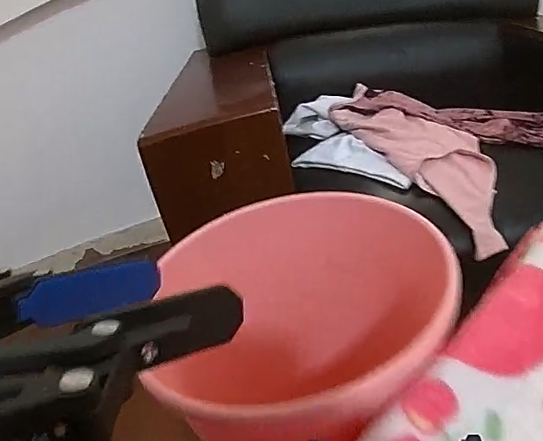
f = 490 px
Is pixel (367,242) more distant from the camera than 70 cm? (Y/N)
N

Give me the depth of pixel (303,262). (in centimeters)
It's 43.2 cm away.

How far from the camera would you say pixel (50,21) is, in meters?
1.187 m.

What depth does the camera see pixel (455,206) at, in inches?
Looks like 26.1 in.

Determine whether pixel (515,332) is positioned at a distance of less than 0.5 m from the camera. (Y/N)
Y

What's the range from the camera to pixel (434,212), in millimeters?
Close to 669 mm.

